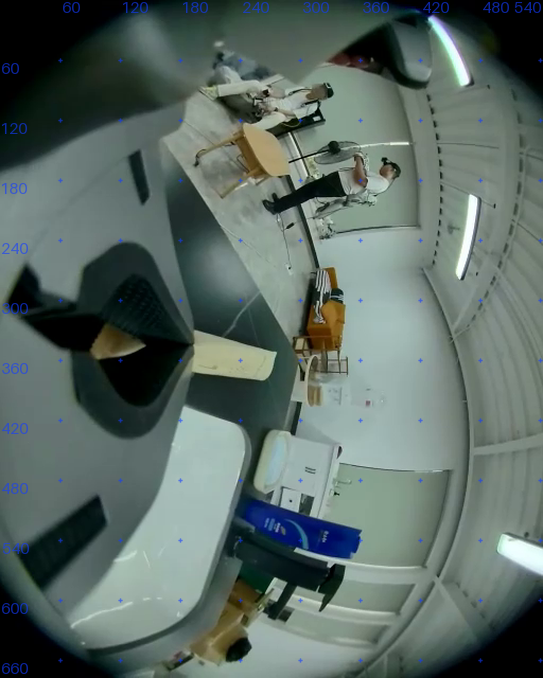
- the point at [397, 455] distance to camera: 1.65 m.
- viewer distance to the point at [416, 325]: 2.48 m.
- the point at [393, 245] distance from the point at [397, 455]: 4.17 m.
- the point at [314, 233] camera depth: 3.32 m.
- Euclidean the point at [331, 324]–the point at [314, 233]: 2.40 m.
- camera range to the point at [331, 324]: 2.64 m.
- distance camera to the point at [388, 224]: 2.63 m.
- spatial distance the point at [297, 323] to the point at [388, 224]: 3.22 m.
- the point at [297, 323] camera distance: 2.66 m.
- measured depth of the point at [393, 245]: 2.85 m.
